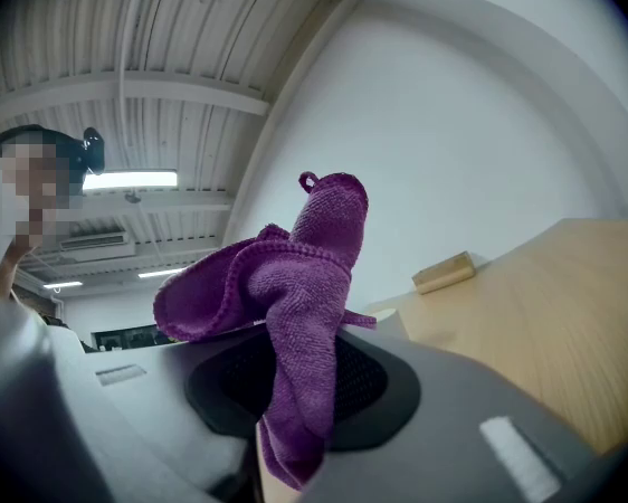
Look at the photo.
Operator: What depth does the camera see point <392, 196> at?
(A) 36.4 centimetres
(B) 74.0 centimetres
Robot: (B) 74.0 centimetres
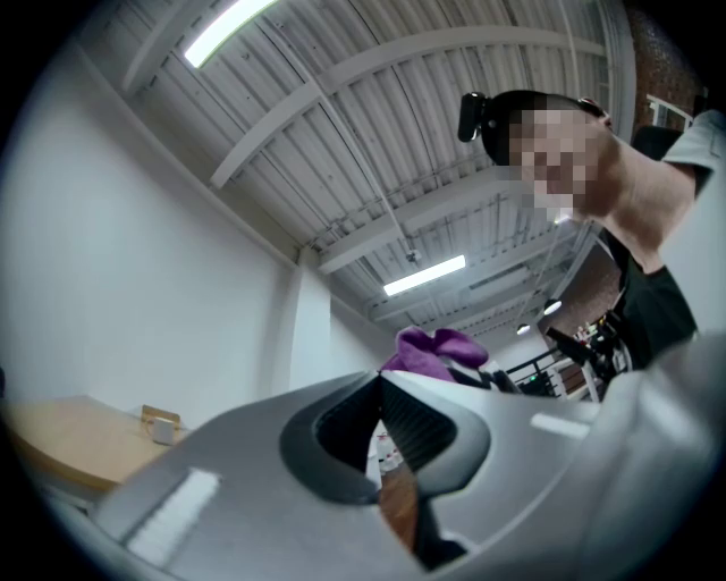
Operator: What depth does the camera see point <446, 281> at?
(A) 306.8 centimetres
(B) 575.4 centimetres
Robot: (A) 306.8 centimetres
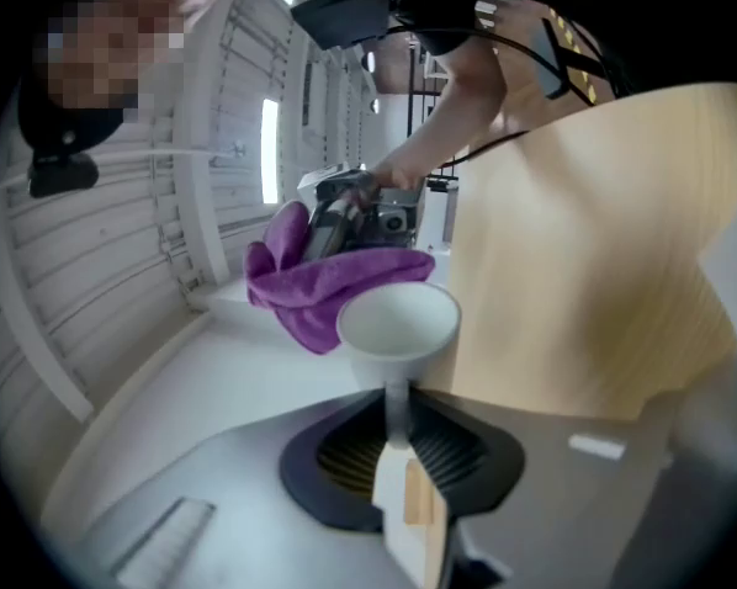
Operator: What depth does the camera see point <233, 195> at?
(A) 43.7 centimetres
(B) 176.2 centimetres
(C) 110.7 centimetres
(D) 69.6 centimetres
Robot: (B) 176.2 centimetres
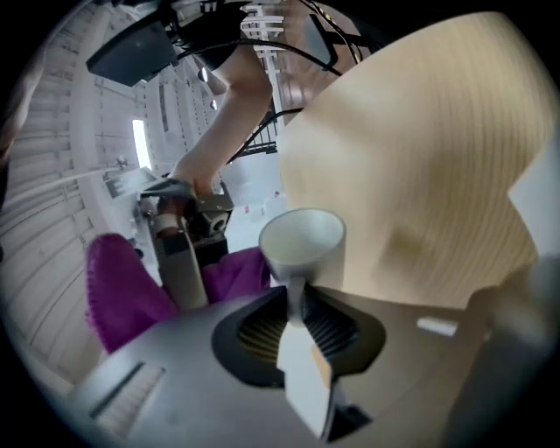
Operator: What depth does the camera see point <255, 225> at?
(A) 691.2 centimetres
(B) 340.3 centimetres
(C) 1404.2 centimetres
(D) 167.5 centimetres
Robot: (D) 167.5 centimetres
